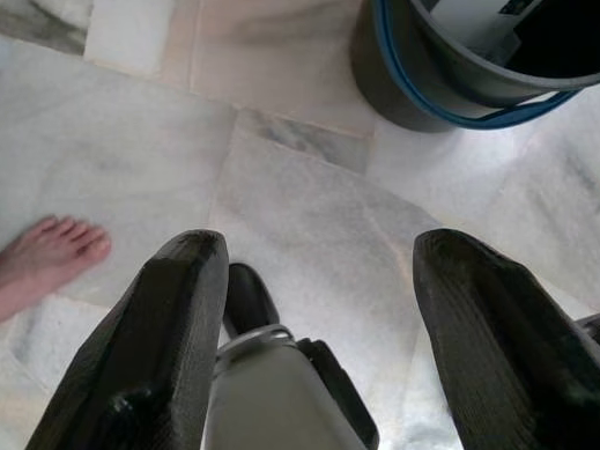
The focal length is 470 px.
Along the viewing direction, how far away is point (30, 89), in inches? 24.7 in
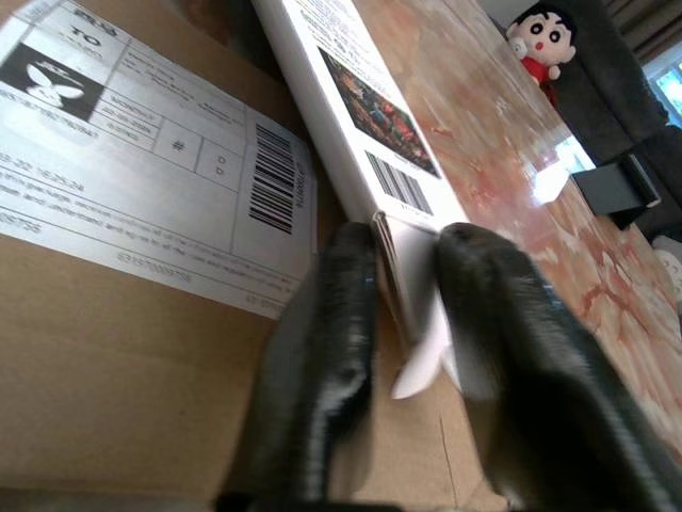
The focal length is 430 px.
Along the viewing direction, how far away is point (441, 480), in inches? 4.4 in
